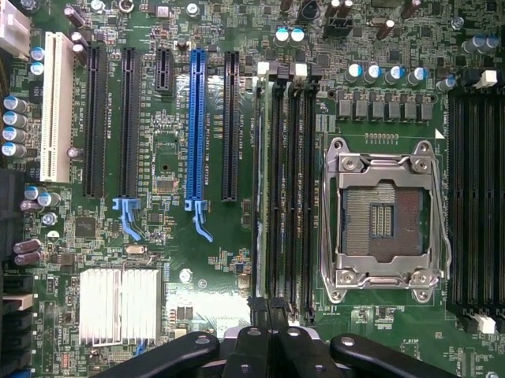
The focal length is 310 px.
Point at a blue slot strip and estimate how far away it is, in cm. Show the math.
Pixel: (195, 204)
Edges: (192, 50), (199, 234)
Size in the image = √((199 - 192)² + (234 - 50)²) = 184 px
Real size ≈ 10.9 cm
Distance = focal length · real size / size in the image = 310 · 10.9 / 184 = 18.4 cm
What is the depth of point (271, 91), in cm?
19.3
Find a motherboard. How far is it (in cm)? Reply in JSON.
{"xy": [211, 157], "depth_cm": 19.3}
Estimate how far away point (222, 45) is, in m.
0.196
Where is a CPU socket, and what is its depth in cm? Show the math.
Pixel: (384, 240)
Edges: (385, 154), (385, 288)
Size in the image = 288 - 154 = 134 px
Real size ≈ 8.3 cm
Distance = focal length · real size / size in the image = 310 · 8.3 / 134 = 19.2 cm
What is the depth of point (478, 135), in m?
0.199
